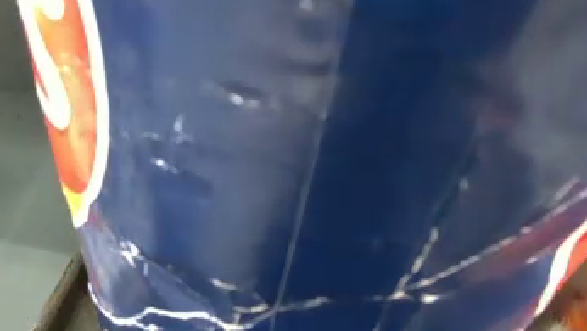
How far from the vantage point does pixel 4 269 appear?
0.431 metres

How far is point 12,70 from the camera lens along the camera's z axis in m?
0.539

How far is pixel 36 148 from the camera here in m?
0.554

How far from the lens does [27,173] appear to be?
0.525 m

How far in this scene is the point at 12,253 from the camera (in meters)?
0.445
